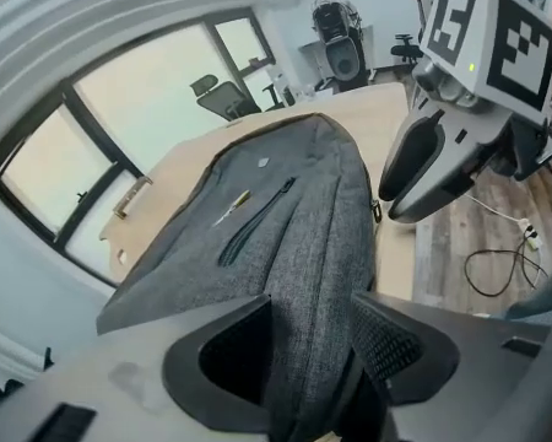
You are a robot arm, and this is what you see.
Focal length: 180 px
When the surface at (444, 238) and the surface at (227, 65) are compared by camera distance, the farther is the surface at (227, 65).
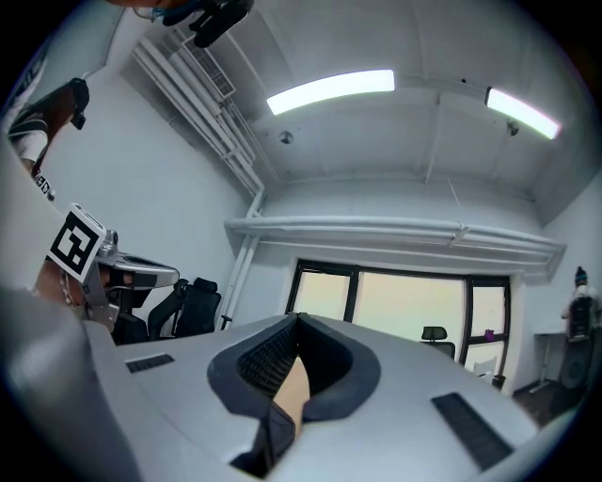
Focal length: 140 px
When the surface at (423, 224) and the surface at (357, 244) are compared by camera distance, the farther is the surface at (357, 244).
